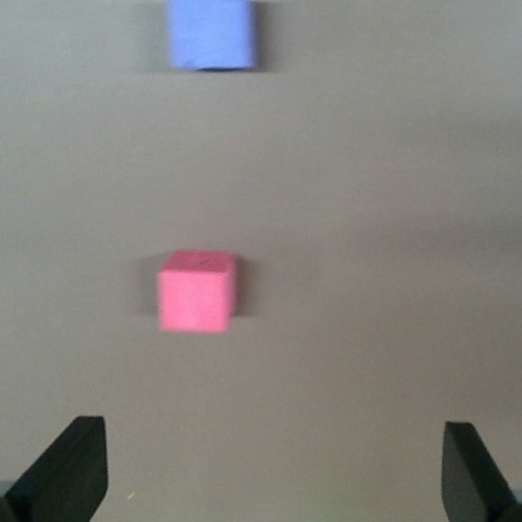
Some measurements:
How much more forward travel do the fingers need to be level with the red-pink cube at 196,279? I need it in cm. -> approx. 36.0 centimetres
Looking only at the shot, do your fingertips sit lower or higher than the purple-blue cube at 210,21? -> lower
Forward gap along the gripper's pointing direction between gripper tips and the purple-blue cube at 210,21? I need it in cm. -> approx. 31.5 centimetres
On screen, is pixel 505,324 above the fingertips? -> yes
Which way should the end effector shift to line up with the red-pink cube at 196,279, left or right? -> left
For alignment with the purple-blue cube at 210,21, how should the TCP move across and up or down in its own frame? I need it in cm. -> 7.2 centimetres left, 21.0 centimetres up
